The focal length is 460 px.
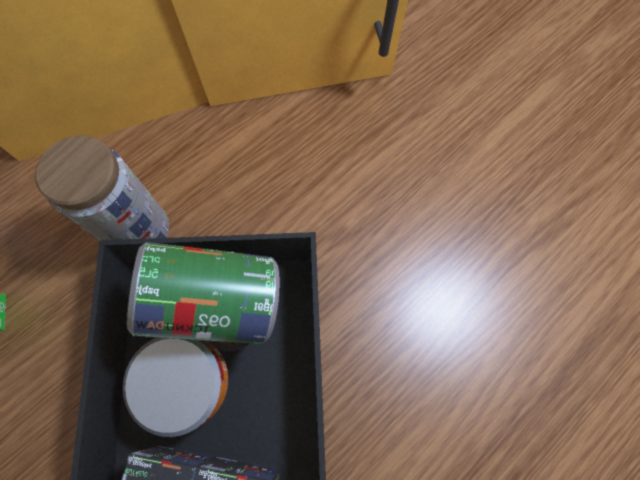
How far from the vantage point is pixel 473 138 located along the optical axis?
54.9 cm

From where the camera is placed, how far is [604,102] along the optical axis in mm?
566

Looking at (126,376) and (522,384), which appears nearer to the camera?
(126,376)

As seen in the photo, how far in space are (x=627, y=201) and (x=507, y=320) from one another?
0.205 m

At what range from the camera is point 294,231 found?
510 millimetres

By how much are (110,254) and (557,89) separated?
21.62 inches

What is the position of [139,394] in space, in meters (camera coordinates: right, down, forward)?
(-0.154, 0.131, 0.392)

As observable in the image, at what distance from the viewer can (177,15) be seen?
16.84 inches

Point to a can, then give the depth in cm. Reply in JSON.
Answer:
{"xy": [175, 385], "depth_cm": 39.3}

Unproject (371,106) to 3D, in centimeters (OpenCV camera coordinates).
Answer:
(6.3, -16.3, 56.3)

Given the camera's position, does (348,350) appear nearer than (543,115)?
Yes

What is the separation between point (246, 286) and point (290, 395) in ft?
0.495

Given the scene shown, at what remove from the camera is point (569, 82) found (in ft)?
1.888

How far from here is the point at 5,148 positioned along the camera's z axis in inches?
20.11

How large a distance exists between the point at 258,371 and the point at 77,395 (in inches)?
7.02

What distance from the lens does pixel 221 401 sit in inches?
16.16

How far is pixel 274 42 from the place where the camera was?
484 millimetres

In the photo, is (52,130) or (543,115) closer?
(52,130)
